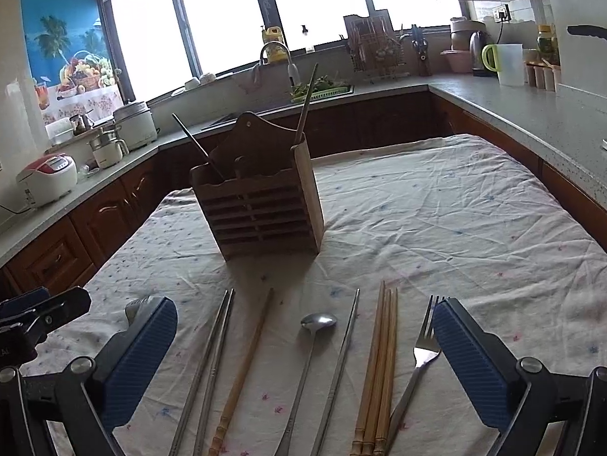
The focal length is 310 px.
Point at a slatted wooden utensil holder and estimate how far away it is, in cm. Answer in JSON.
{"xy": [266, 208], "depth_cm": 38.5}
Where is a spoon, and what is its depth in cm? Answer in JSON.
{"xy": [314, 322], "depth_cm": 28.2}
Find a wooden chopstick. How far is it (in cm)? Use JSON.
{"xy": [378, 454], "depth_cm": 15.1}
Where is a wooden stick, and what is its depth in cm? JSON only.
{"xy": [216, 441], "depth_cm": 18.8}
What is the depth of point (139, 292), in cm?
40.7
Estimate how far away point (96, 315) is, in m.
0.371
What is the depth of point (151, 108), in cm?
210.6
